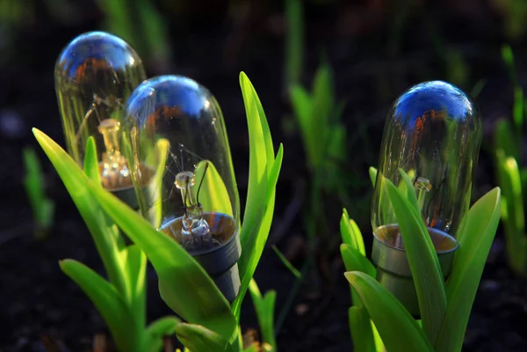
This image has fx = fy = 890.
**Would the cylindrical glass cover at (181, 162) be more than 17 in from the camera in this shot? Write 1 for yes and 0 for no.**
0

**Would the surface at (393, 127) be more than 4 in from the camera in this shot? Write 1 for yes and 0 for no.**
1

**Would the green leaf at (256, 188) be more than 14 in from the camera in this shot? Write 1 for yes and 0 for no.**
0

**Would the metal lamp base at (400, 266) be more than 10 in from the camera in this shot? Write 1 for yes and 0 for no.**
0

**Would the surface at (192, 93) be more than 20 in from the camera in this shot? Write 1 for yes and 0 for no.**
0

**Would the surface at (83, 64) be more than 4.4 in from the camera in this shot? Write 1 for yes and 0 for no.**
1

